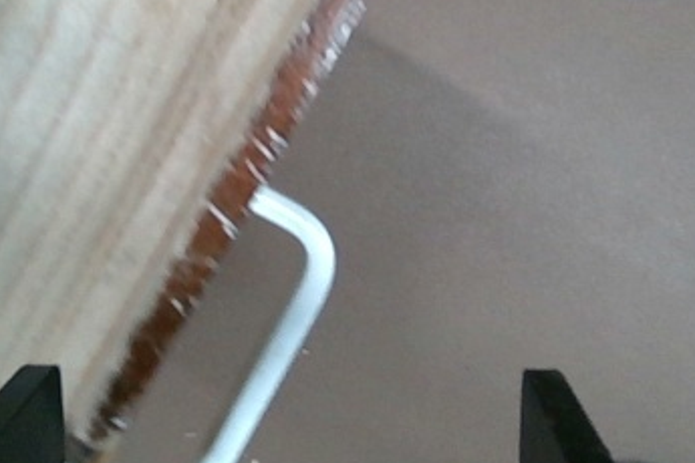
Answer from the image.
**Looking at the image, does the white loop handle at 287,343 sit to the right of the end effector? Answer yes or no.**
no

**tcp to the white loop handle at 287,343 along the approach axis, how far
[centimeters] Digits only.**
18.1

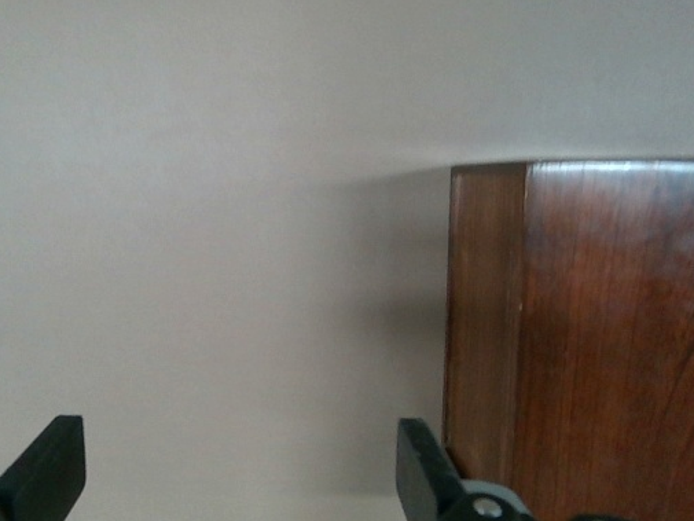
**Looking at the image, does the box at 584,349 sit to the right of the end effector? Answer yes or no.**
yes

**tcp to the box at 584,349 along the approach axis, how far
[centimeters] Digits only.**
24.9

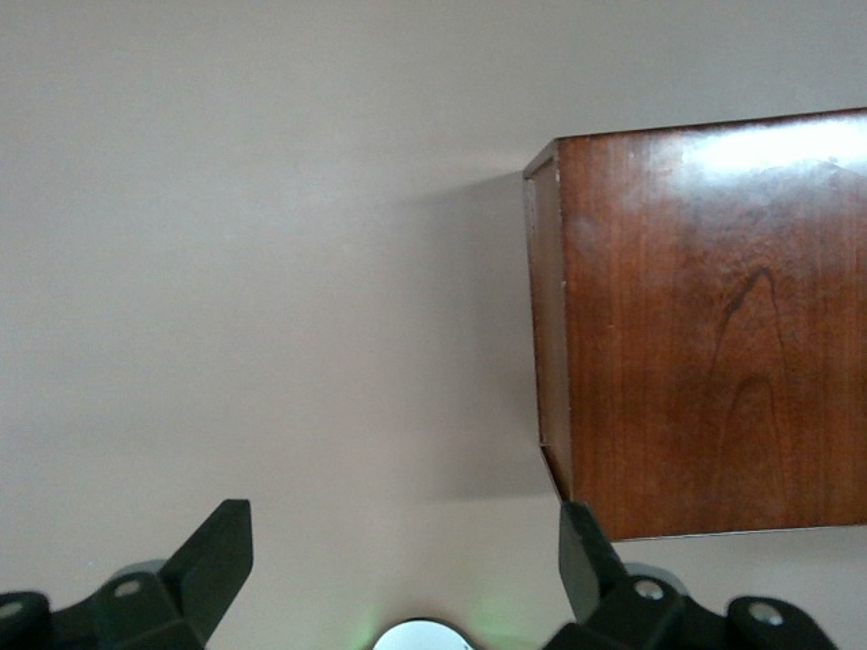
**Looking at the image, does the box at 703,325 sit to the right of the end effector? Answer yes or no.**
yes

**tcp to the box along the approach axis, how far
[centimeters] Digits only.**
26.3

